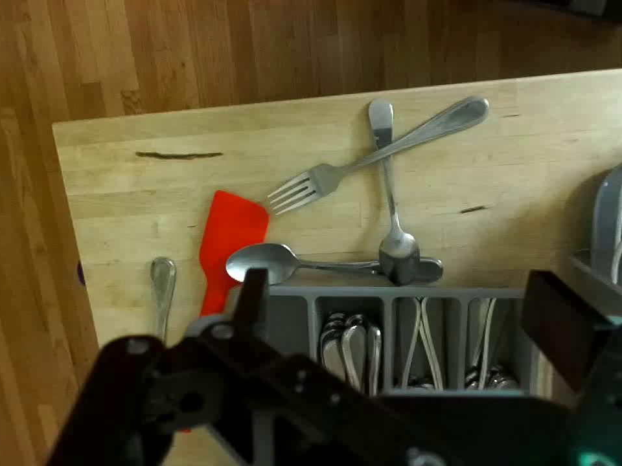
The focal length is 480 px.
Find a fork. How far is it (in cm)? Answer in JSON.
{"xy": [308, 186], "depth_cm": 42.2}
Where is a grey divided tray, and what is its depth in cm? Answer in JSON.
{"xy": [288, 305], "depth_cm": 45.1}
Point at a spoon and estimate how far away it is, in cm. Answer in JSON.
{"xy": [397, 246], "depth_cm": 42.0}
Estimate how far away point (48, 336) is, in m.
1.591
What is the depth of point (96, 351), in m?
1.577
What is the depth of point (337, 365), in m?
0.419
